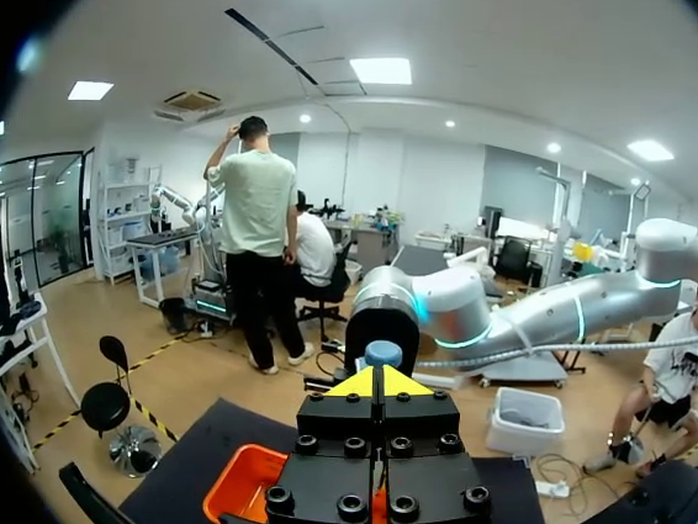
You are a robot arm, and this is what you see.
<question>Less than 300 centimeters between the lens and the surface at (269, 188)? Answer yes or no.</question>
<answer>yes</answer>
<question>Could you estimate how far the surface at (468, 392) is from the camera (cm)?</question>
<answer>~153.6 centimeters</answer>
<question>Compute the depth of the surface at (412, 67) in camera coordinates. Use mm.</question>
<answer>~2074 millimeters</answer>
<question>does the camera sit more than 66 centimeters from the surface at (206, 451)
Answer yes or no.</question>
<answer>no</answer>
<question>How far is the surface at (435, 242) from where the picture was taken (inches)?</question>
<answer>~127.0 inches</answer>
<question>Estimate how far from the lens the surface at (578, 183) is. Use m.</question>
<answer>~3.730 meters</answer>
